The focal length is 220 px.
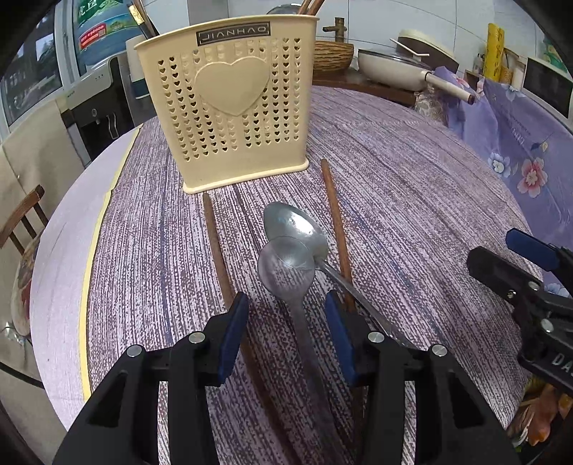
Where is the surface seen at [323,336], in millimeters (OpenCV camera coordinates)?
(21, 55, 116)

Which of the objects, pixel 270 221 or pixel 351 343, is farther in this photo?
pixel 270 221

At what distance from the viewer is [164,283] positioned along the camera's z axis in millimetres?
139

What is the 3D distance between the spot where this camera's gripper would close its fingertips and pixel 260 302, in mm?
16

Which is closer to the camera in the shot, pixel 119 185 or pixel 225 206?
pixel 225 206

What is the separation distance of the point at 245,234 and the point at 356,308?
0.095 meters

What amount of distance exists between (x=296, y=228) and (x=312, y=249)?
1.8 cm

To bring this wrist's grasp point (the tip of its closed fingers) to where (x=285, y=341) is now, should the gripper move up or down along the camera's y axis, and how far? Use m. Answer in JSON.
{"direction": "down", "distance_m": 0.023}

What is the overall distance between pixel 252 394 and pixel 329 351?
0.049 m

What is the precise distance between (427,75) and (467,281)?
716 millimetres

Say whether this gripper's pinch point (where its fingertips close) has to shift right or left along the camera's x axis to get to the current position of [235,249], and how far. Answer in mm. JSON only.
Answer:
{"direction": "left", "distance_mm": 38}

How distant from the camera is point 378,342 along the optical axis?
0.070 meters

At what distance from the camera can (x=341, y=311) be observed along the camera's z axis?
0.096m

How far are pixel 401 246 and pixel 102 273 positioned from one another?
0.835ft

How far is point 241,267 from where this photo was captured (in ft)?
0.482

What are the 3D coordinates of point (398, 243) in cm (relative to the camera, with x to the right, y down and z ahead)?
(8.6, 0.3, 15.6)

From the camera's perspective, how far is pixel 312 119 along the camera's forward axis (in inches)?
12.21

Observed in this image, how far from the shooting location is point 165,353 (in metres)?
0.065

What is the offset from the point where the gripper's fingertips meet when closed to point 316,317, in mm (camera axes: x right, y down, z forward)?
(17, 11, -7)

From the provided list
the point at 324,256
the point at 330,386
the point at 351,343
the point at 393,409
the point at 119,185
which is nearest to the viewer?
the point at 393,409

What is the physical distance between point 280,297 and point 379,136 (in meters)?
0.274

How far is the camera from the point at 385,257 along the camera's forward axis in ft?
0.487

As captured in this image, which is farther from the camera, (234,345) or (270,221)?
(270,221)

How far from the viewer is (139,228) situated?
6.85 inches

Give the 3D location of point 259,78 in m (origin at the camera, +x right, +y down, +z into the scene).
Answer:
(-0.021, -0.123, 0.133)

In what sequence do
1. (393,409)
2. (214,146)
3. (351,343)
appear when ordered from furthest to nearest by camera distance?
(214,146), (351,343), (393,409)

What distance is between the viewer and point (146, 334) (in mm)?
114
